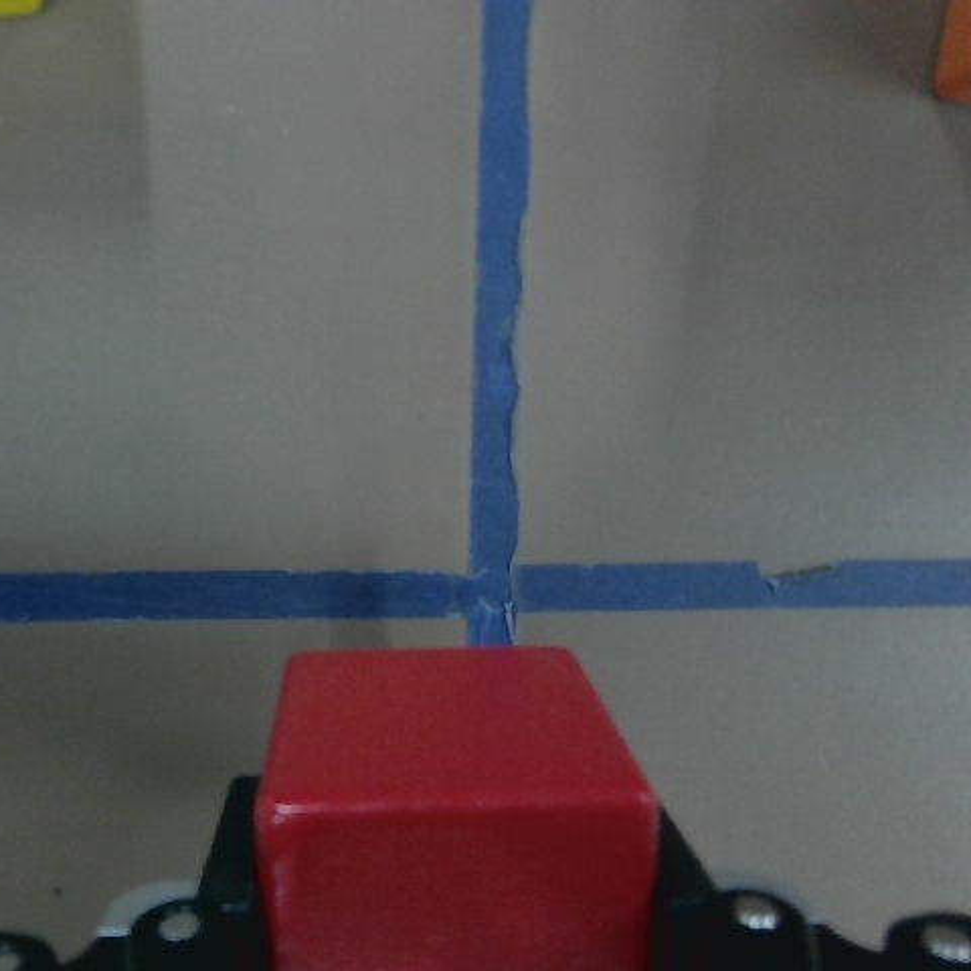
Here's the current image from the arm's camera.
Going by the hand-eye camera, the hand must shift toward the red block up.
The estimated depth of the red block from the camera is 12 cm.
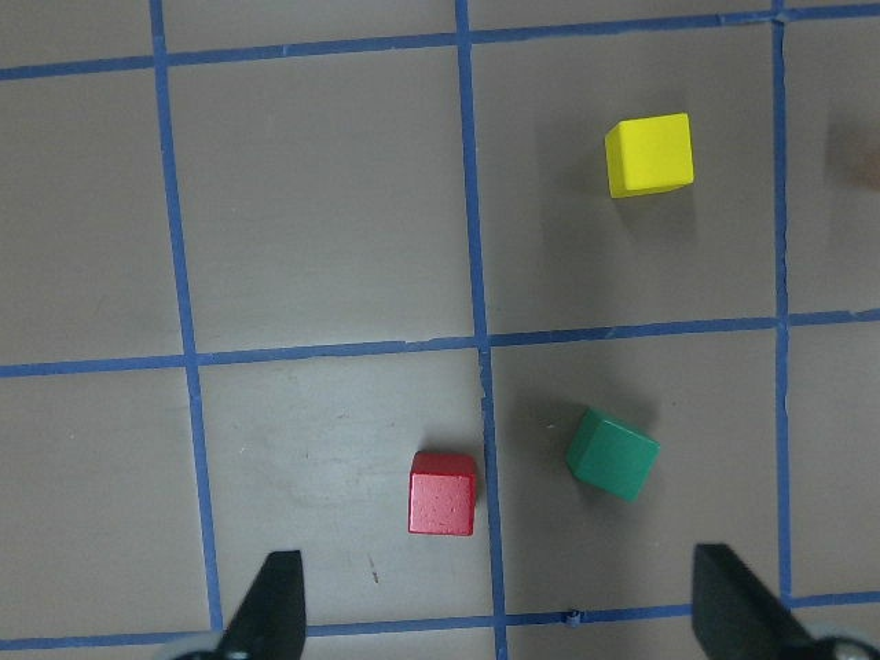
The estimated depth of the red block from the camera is 47 cm.
